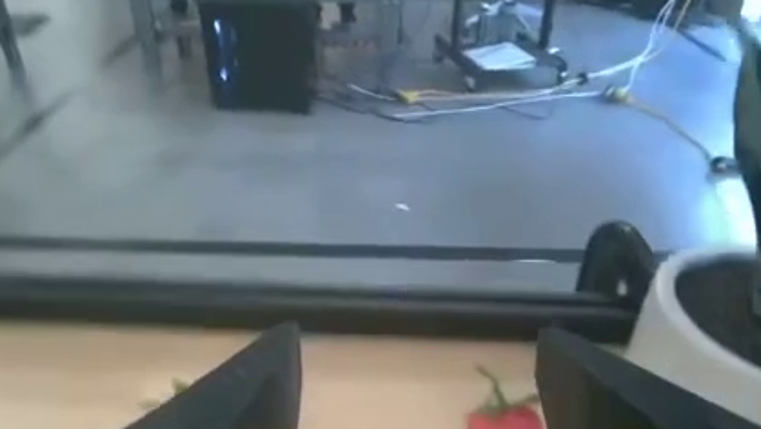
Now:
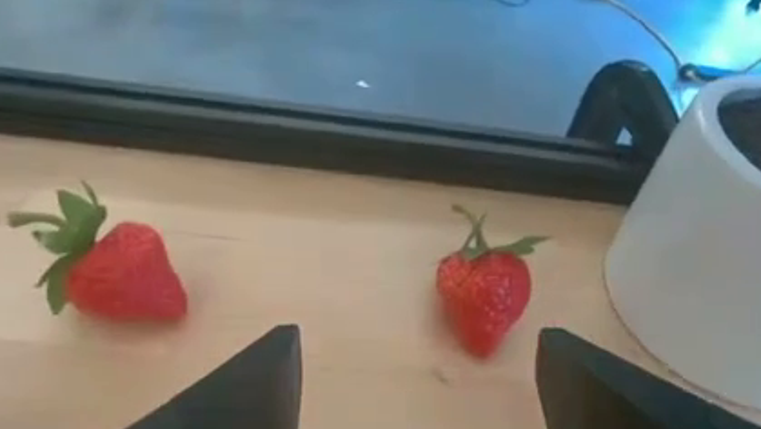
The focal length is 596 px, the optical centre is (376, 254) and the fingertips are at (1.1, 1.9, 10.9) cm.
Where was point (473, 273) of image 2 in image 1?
[495, 427]
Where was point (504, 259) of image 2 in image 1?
[520, 412]
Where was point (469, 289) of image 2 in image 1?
out of view
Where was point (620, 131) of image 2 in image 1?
[618, 282]
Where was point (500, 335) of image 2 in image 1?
out of view
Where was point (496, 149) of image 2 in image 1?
[513, 311]
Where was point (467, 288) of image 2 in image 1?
out of view
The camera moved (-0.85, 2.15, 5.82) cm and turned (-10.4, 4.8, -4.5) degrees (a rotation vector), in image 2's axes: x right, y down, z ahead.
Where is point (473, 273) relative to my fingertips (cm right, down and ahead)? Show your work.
In image 1: (495, 427)
Lens distortion: small
Without the rotation = (495, 427) rotated by (10.4, -4.8, 4.5) degrees = (431, 319)
Parallax in y = 319 - 273 = 46 px
Pixels from centre = 319 - 254 = 65 px
Depth = (focal length * move down - pixels from centre * move ahead) / parallax = (596 * 2.15 - 65 * 5.82) / 46 = (1281.4 - 378.3) / 46 = 903.1 / 46 = 19.6 cm
Right of the camera = (x - centre x) * depth / focal length = (473 - 376) * 19.6 / 596 = 3.2 cm
Down from the camera = (y - centre y) * depth / focal length = (273 - 254) * 19.6 / 596 = 0.6 cm
From the fingertips = (right, down, depth) - fingertips = (3.2, 0.6, 19.6) - (1.1, 1.9, 10.9) = (2.1, -1.3, 8.7) cm
Is that point where the fingertips would close? no
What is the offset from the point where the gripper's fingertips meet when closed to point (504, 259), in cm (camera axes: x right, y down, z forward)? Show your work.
In image 1: (520, 412)
Lens distortion: small
Without the rotation = (520, 412) rotated by (10.4, -4.8, 4.5) degrees = (456, 307)
Parallax in x = 456 - 504 = -48 px
Pixels from centre = 456 - 376 = 80 px
Depth = (focal length * move right - pixels from centre * move ahead) / parallax = (596 * (-0.85) - 80 * 5.82) / (-48) = (-506.6 - 465.6) / (-48) = -972.2 / (-48) = 20.3 cm
Right of the camera = (x - centre x) * depth / focal length = (504 - 376) * 20.3 / 596 = 4.4 cm
Down from the camera = (y - centre y) * depth / focal length = (259 - 254) * 20.3 / 596 = 0.2 cm
From the fingertips = (right, down, depth) - fingertips = (4.4, 0.2, 20.3) - (1.1, 1.9, 10.9) = (3.3, -1.7, 9.4) cm
Is that point where the fingertips would close? no
